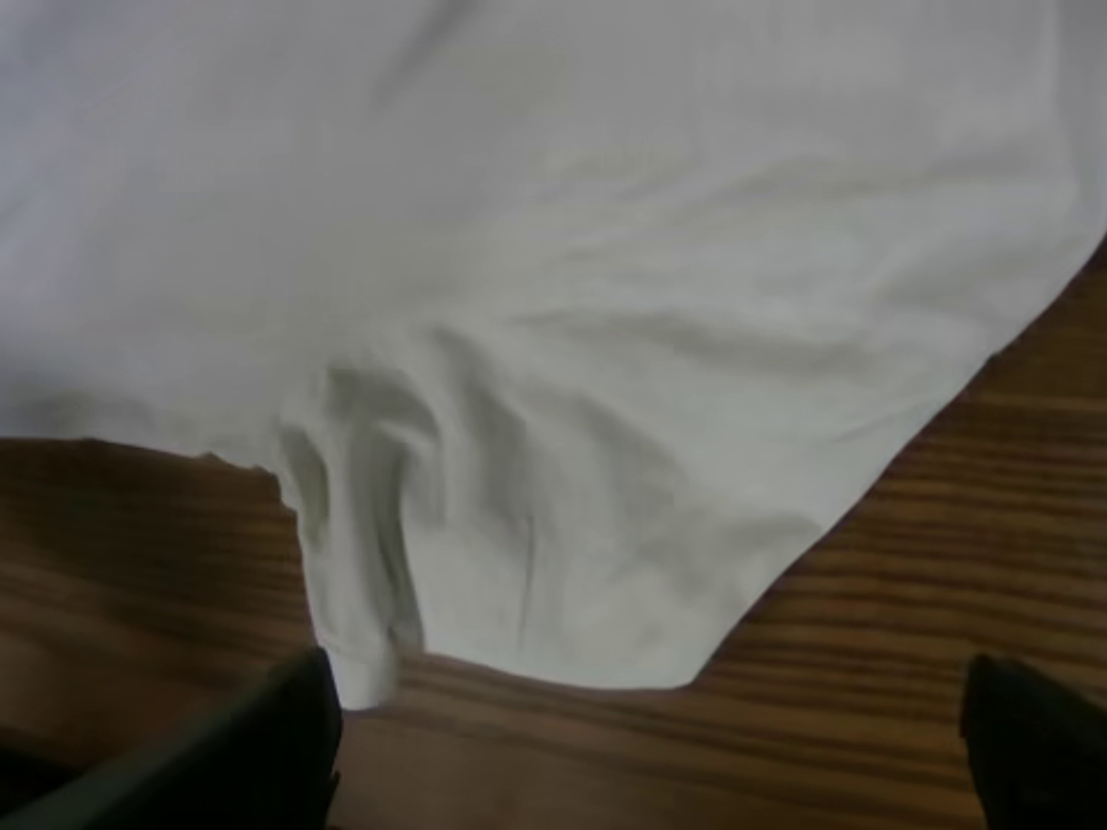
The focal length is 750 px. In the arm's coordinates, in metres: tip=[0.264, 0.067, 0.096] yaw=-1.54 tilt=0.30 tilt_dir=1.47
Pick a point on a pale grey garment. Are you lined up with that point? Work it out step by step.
Pale grey garment: pixel (559, 268)
Spot straight below the gripper: (790, 403)
Gap right in the picture ≈ -0.062 m
Gap up in the picture ≈ 0.029 m
Picture right, in the arm's axes = (cos(yaw), sin(yaw)) = (cos(-1.54), sin(-1.54)) = (0.031, -1.000)
Picture up, in the arm's axes = (-sin(yaw), cos(yaw)) = (1.000, 0.031)
Move = gap right × picture right + gap up × picture up = -0.062 × (0.031, -1.000) + 0.029 × (1.000, 0.031) = (0.027, 0.063) m
Target = tip + move = (0.264, 0.067) + (0.027, 0.063) = (0.291, 0.130) m
Distance to move = √(0.027² + 0.063²) = 0.069 m
Lined up (within 0.02 m)? 0.069 ≥ 0.02, so no
